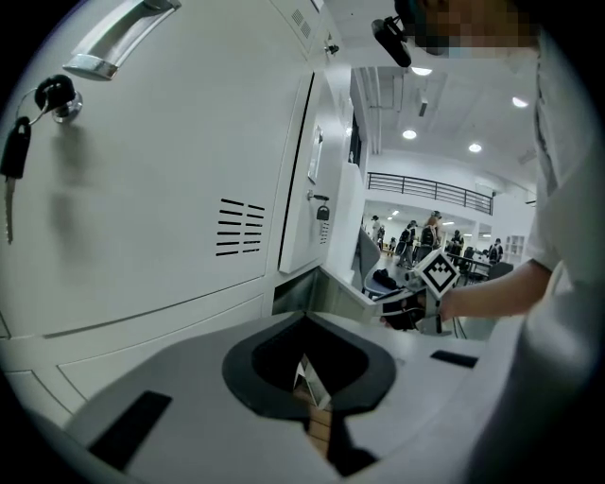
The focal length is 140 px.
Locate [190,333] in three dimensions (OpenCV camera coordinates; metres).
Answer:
(-0.119, 0.097, 0.113)

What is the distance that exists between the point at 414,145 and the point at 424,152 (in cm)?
63.2

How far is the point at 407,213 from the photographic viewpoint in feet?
17.818

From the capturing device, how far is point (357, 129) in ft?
15.001

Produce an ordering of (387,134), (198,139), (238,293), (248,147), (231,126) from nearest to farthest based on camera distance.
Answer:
(198,139) → (231,126) → (248,147) → (238,293) → (387,134)

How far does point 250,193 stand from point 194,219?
7.3 centimetres

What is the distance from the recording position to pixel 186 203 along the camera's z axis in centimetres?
9.8

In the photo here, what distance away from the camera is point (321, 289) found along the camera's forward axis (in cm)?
46.5

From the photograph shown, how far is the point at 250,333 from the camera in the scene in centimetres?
7.0

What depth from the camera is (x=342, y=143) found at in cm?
43.4

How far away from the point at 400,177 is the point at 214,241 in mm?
7595

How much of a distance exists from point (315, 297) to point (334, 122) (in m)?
0.564

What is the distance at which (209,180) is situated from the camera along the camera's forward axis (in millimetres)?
110

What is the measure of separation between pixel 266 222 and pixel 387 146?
786.4 cm

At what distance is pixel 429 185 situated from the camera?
4.818m

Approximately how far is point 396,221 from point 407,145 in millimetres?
3472

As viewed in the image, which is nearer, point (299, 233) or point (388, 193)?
point (299, 233)

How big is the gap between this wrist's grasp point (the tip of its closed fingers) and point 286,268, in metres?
0.136

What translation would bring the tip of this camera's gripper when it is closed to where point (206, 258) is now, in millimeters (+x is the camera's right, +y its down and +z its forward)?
(-103, -37, 15)

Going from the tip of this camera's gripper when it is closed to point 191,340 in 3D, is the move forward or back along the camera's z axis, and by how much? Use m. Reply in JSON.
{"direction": "back", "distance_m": 0.055}

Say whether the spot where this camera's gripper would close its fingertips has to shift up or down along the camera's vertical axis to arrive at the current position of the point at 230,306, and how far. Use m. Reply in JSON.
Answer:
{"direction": "down", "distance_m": 0.029}

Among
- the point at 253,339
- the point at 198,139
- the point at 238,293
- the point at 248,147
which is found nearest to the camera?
the point at 253,339

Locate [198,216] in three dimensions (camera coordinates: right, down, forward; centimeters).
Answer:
(-9.3, -2.2, 11.0)

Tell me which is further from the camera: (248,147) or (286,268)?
(286,268)

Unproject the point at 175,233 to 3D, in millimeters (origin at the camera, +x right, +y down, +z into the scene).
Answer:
(-104, -7, 94)

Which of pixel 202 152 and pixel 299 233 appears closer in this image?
pixel 202 152

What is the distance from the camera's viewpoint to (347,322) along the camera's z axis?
86 millimetres
